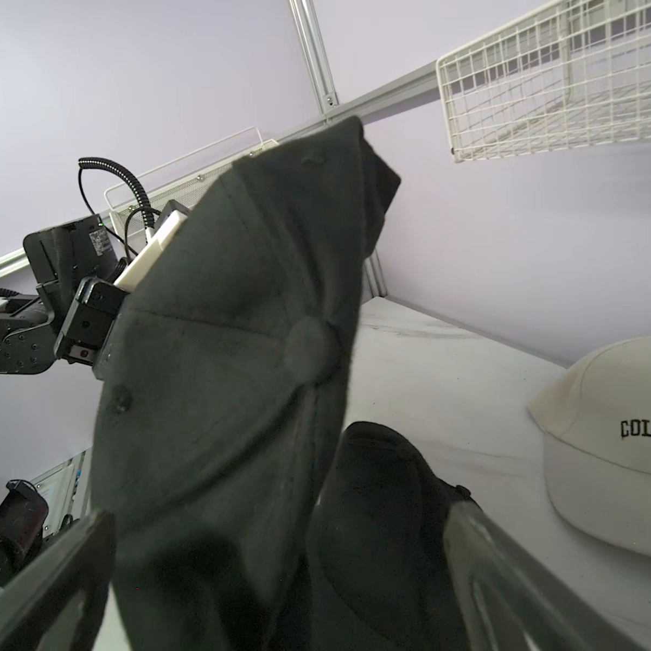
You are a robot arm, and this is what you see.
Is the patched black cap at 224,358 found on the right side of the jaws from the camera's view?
no
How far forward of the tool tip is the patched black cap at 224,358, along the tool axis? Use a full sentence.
In the pointing direction, the distance still to close between the jaws and the patched black cap at 224,358 is 3.8 centimeters.
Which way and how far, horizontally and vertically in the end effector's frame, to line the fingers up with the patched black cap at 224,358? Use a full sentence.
To center the patched black cap at 224,358 on the tool axis, the gripper moves 1.8 centimeters left and 2.4 centimeters up.
